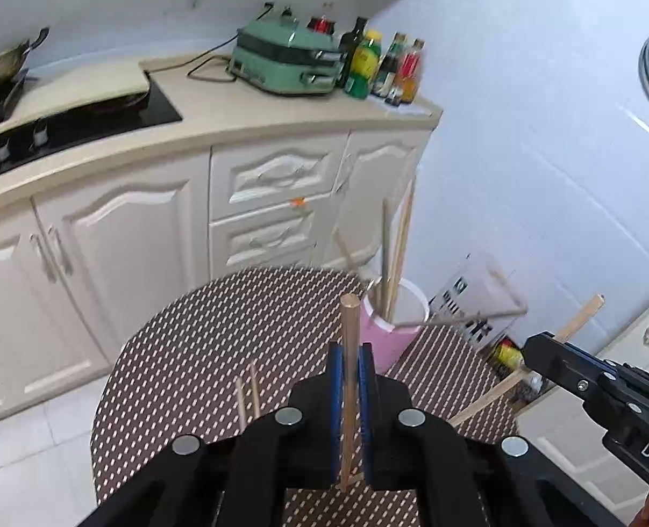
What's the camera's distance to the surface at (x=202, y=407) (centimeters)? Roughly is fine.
34 centimeters

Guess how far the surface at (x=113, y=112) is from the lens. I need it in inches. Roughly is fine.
23 inches

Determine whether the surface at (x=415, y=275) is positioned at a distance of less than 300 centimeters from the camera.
yes

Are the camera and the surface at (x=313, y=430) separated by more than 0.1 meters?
no

